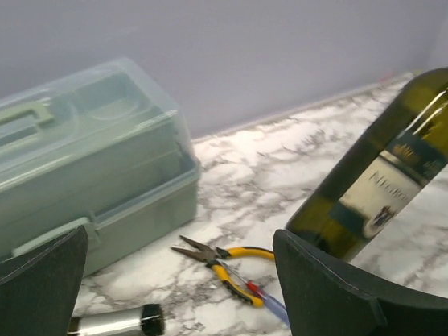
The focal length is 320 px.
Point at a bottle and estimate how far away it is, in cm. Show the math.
Pixel: (401, 152)
Edges: (358, 140), (418, 192)
Apparent span = √((418 − 358)² + (192 − 140)²) = 79 px
Actual span ≈ 7.2 cm
Distance from the camera = focal length × actual span ÷ apparent span = 320 × 7.2 ÷ 79 = 29.2 cm
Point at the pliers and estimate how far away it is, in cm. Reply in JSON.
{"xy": [211, 257], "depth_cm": 46.5}
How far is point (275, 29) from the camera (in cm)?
56.3
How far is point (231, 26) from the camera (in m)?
0.53
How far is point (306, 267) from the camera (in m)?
0.11
